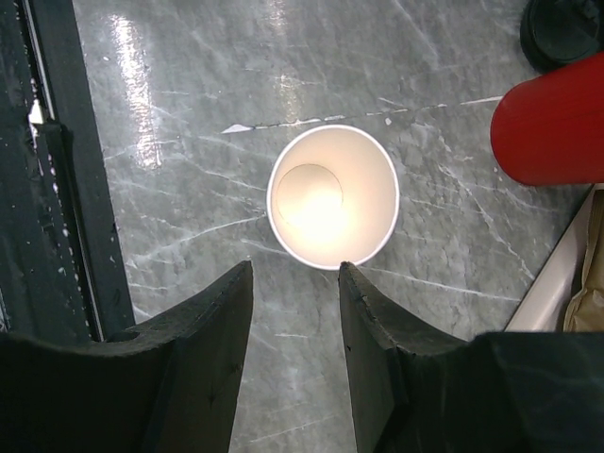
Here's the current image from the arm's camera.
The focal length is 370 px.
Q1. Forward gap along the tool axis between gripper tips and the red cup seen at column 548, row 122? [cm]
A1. 17.6 cm from the fingertips.

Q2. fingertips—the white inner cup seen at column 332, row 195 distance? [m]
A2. Around 0.197 m, I'd say.

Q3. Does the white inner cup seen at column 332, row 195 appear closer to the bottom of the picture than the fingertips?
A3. No.

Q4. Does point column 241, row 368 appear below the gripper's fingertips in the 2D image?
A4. Yes.

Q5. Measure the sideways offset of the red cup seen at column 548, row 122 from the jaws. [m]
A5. 0.199 m right, more or less.

